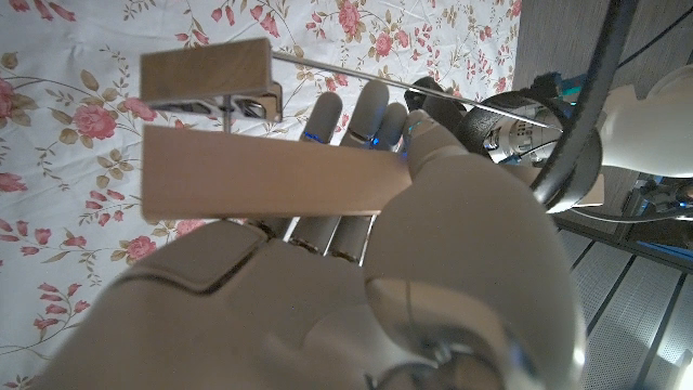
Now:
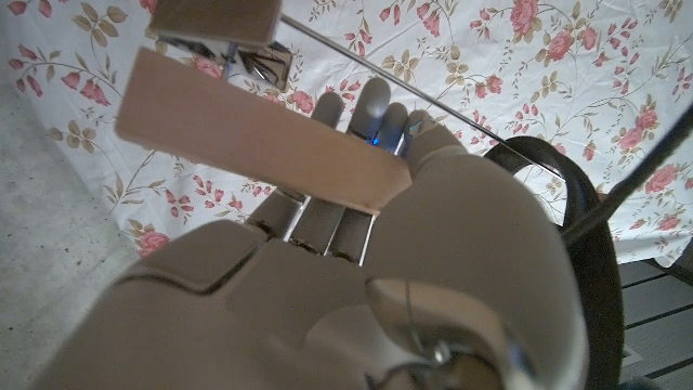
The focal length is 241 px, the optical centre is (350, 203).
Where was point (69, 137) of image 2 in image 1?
out of view
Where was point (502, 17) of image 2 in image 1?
[332, 20]
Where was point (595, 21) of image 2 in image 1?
[403, 25]
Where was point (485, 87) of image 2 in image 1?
[334, 81]
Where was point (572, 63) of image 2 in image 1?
[396, 58]
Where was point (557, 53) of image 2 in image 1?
[383, 50]
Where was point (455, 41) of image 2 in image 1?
[296, 41]
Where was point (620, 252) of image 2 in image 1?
hidden
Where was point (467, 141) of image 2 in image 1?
hidden
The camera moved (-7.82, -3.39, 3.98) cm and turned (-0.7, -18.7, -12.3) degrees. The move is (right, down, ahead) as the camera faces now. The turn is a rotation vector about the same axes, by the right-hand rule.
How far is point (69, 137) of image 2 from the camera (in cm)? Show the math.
Same point in image 1: out of view, so can't triangulate
Depth by eye ≈ 41.2 cm
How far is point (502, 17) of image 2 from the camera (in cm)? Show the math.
Same point in image 1: (332, 20)
Lens distortion: small, but non-square pixels can throw off triangulation
Depth by eye ≈ 45.2 cm
